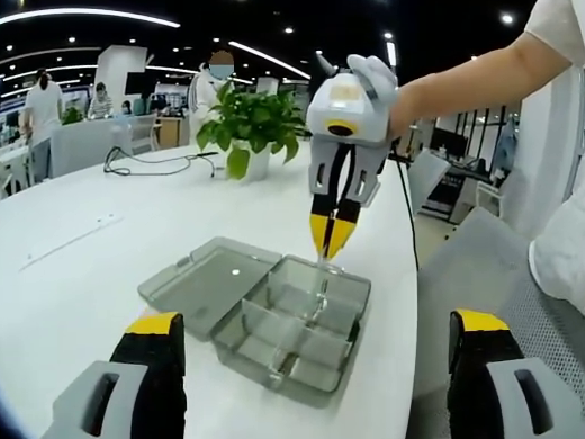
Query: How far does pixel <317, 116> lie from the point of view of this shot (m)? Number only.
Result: 0.19
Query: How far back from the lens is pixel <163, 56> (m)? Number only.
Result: 3.83
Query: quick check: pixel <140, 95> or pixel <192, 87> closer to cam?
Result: pixel <192, 87>
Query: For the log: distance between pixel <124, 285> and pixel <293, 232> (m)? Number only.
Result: 0.32
